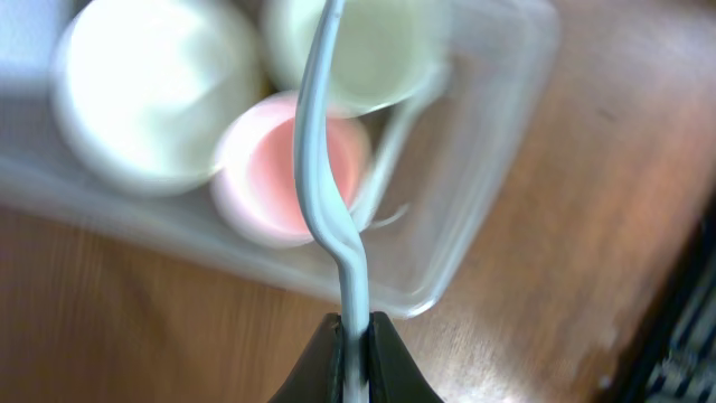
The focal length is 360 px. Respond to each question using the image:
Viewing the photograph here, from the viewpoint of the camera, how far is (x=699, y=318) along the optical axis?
30.6 cm

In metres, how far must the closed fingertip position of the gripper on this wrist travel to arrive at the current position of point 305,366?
0.031

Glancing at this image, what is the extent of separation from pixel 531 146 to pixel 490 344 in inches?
7.06

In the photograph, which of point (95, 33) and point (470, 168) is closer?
point (95, 33)

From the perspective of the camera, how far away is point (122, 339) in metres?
0.344

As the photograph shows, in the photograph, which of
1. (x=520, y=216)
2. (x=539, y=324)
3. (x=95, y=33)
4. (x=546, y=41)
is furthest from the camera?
(x=539, y=324)

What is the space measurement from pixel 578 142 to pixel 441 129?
0.110m

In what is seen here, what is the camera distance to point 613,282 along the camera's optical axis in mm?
311

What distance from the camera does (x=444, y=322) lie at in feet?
1.069

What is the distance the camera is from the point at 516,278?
31.3 cm

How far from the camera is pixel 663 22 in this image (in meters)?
0.264

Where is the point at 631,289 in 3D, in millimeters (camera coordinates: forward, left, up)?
(311, -236, -75)

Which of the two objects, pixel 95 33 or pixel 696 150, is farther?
pixel 696 150

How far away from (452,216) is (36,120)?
33.1cm

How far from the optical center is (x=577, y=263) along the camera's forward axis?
1.012 feet

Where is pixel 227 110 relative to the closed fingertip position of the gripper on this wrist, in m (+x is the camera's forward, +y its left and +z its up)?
(0.165, 0.094, 0.100)

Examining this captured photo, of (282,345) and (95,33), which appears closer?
(95,33)

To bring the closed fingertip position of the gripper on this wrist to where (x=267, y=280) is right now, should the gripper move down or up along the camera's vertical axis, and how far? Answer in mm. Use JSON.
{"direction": "down", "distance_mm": 36}

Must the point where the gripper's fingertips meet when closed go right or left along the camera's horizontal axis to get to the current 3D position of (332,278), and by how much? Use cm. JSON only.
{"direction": "left", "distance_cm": 2.3}

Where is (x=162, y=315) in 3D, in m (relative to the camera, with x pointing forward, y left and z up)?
(0.336, 0.183, -0.105)

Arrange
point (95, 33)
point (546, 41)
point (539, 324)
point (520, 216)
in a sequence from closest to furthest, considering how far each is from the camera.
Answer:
point (95, 33), point (546, 41), point (520, 216), point (539, 324)

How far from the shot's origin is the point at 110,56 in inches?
8.78

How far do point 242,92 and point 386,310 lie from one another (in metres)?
0.216

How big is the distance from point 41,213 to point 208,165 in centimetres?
18.9

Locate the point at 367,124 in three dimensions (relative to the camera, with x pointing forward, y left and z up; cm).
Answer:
(28.9, -0.6, 6.2)

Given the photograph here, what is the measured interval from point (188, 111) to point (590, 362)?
15.73 inches

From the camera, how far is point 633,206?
0.296 meters
